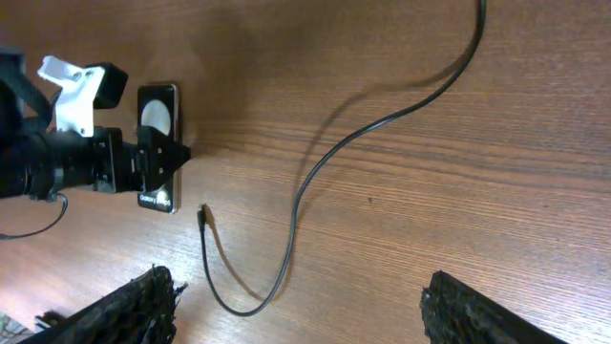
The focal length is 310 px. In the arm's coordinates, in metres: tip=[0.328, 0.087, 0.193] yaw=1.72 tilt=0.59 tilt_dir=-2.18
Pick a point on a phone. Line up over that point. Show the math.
Phone: pixel (158, 96)
Going straight down, the gripper lands at: (401, 203)
Error right in the picture ≈ -0.300 m
Error up in the picture ≈ 0.118 m
Picture right, in the arm's axes = (cos(yaw), sin(yaw)) = (cos(1.72), sin(1.72)) = (-0.149, 0.989)
Picture up, in the arm's axes = (-sin(yaw), cos(yaw)) = (-0.989, -0.149)
Move = error right × picture right + error up × picture up = -0.300 × (-0.149, 0.989) + 0.118 × (-0.989, -0.149) = (-0.072, -0.314) m
New position = tip + move = (0.328, 0.087) + (-0.072, -0.314) = (0.256, -0.227) m
Length of the move = √((-0.072)² + (-0.314)²) = 0.322 m
Lined up before the move (within 0.02 m)? 0.322 ≥ 0.02, so no
